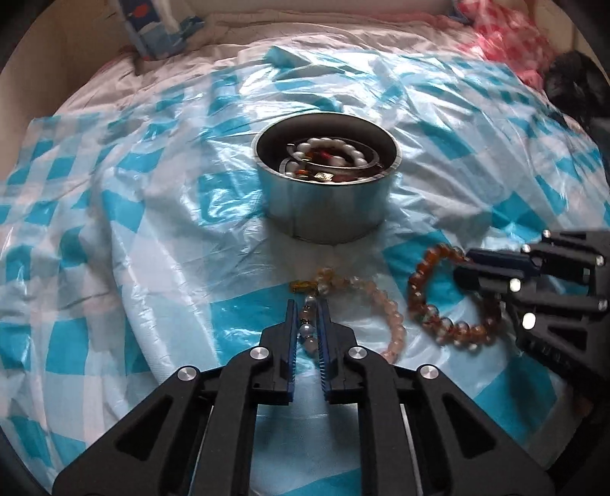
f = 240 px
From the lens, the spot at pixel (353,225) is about 15cm away.
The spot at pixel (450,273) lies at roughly 14cm from the camera.
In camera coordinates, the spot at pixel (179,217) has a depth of 16cm.
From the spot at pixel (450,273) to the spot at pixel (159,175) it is 26cm.
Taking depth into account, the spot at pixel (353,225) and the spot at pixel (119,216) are 17cm apart.
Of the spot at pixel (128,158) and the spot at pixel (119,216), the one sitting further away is the spot at pixel (128,158).
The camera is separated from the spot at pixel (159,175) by 20cm.
